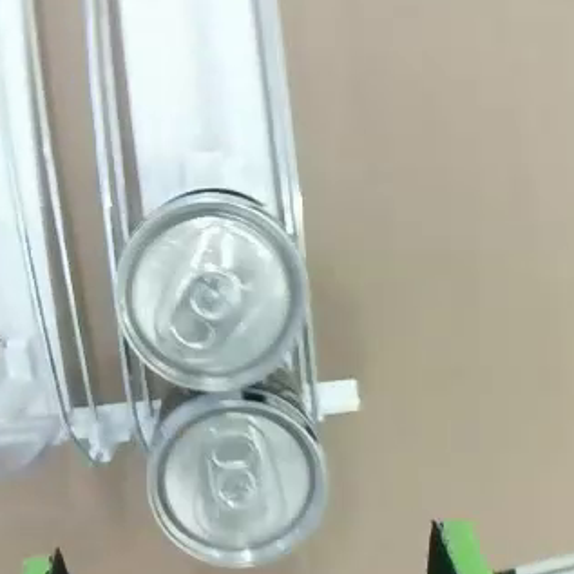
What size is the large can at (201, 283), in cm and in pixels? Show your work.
Physical size: about 5.5 cm
Opposite edges: (143, 224), (281, 363)
Size in the image = sqrt((281 - 143)^2 + (363 - 224)^2) = 196 px
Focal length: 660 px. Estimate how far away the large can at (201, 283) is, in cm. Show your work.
Distance = focal length * physical size / size in the image = 660 * 5.5 / 196 = 18.5 cm
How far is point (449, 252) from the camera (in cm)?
32.7
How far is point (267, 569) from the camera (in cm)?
36.6
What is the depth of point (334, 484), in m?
0.35
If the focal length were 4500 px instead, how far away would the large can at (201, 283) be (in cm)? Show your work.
Distance = focal length * physical size / size in the image = 4500 * 5.5 / 196 = 126.3 cm
